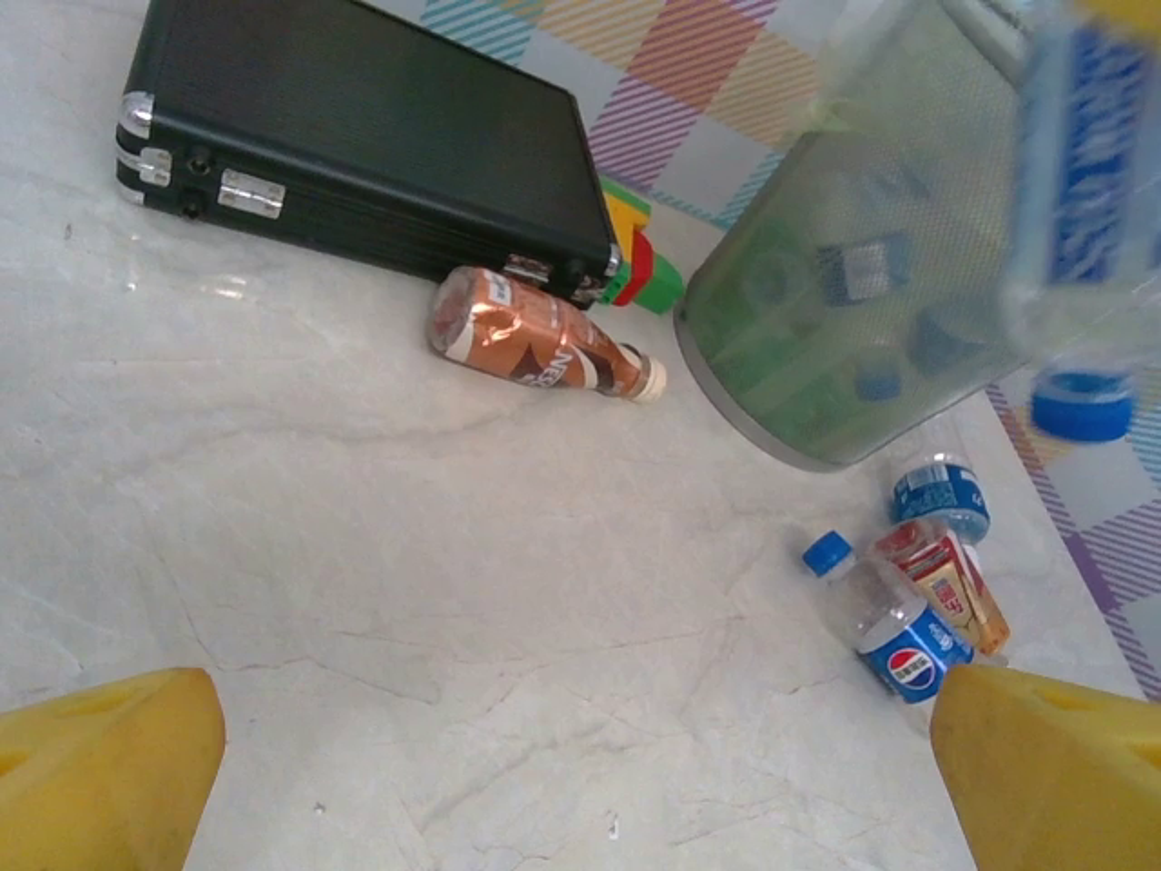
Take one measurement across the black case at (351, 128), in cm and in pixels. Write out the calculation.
Physical size ≈ 28.9 cm
Edges: (129, 73), (599, 191)
Size in the image = sqrt((599 - 129)^2 + (191 - 73)^2) = 485 px
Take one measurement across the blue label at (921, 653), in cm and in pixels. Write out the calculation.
Physical size ≈ 5.4 cm
Edges: (887, 685), (950, 628)
Size in the image = sqrt((950 - 887)^2 + (685 - 628)^2) = 85 px
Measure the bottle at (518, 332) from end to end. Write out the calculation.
Physical size ≈ 16.5 cm
Edges: (435, 301), (664, 387)
Size in the image = sqrt((664 - 435)^2 + (387 - 301)^2) = 245 px
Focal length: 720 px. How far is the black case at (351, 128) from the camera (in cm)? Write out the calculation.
Distance = focal length * physical size / size in the image = 720 * 28.9 / 485 = 42.9 cm
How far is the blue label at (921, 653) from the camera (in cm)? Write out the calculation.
Distance = focal length * physical size / size in the image = 720 * 5.4 / 85 = 45.7 cm
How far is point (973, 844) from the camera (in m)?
0.086
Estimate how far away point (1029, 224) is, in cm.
23.9
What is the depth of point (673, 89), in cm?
64.2
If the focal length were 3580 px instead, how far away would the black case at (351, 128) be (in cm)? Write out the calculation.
Distance = focal length * physical size / size in the image = 3580 * 28.9 / 485 = 213.3 cm
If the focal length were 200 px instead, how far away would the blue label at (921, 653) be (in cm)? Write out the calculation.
Distance = focal length * physical size / size in the image = 200 * 5.4 / 85 = 12.7 cm
